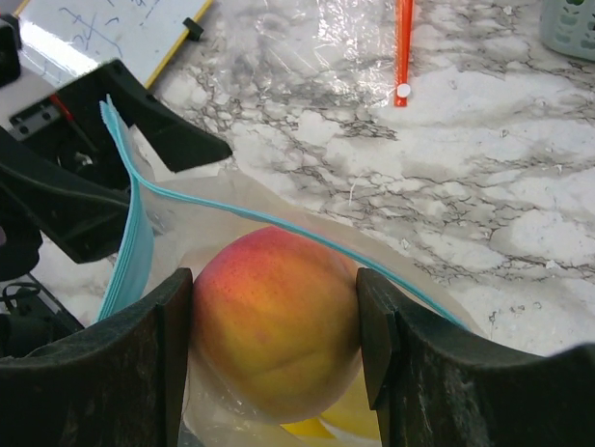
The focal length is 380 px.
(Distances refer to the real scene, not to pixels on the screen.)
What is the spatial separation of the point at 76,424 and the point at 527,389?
0.069 m

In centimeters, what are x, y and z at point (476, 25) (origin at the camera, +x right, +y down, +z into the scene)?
(19.8, -21.8, 41.8)

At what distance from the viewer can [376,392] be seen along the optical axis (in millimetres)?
112

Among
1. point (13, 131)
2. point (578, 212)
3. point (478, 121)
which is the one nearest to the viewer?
point (13, 131)

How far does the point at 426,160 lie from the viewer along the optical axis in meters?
0.389

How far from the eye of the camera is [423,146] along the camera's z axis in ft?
1.296

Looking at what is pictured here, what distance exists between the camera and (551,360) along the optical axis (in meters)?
0.042

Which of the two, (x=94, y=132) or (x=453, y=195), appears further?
(x=453, y=195)

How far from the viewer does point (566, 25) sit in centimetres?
33.5

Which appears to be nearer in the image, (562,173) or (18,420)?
(18,420)

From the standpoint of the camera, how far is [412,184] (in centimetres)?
38.7

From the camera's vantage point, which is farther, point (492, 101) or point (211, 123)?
point (211, 123)

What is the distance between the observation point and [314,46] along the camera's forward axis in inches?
19.47

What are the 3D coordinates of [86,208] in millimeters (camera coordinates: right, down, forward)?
(-136, -10, 243)

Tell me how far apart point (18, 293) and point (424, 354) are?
0.636m

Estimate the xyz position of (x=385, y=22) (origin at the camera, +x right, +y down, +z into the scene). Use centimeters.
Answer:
(10.8, -24.6, 46.6)

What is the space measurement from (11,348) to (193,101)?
1.273ft

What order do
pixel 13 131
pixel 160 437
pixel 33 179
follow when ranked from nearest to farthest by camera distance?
pixel 160 437 < pixel 33 179 < pixel 13 131

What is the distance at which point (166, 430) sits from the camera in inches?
4.11

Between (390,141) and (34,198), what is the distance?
0.326 metres

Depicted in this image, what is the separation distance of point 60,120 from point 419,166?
321 millimetres

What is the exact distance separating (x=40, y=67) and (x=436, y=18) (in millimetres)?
543

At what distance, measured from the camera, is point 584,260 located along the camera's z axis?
310 mm
